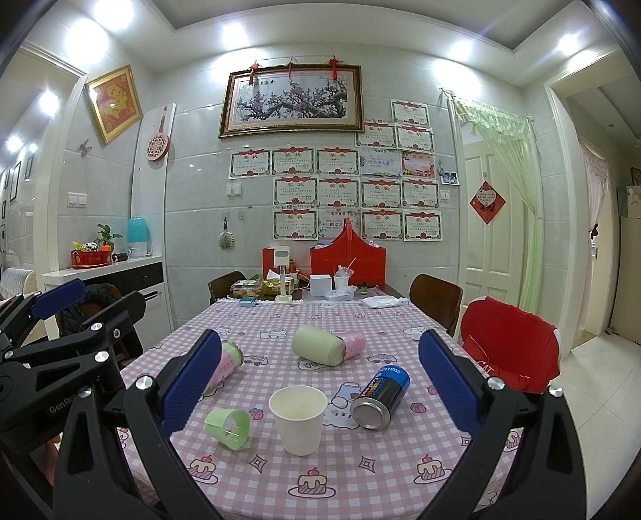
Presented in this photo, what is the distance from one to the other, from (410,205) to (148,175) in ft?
6.24

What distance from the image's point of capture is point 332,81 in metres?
1.40

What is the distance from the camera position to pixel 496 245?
195.4 cm

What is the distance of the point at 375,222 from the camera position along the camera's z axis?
1518mm

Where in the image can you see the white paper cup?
(298, 418)

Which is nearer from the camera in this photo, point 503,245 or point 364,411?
point 364,411

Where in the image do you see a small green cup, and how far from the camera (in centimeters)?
(229,427), 26.8 centimeters

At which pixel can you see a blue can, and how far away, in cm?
(381, 400), 30.3 cm

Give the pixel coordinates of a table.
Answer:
(360, 472)

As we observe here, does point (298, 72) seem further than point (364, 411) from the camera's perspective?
Yes

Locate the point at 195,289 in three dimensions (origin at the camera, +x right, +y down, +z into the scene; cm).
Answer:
(-87.9, 20.4, 157.2)

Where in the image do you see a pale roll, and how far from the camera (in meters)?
(318, 345), 0.508 meters

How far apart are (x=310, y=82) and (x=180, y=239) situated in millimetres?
1432

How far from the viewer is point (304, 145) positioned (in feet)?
4.83

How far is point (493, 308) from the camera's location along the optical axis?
64.8 centimetres

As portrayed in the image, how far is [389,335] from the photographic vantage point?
2.211ft

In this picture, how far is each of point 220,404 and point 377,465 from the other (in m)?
0.28

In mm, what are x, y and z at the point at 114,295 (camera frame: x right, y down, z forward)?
(-1017, 174, 895)

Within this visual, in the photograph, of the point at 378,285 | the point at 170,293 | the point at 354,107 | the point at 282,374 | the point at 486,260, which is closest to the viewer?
the point at 282,374

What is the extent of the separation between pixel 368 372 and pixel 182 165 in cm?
174.6

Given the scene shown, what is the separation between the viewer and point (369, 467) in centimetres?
23.2

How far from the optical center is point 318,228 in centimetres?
152.6
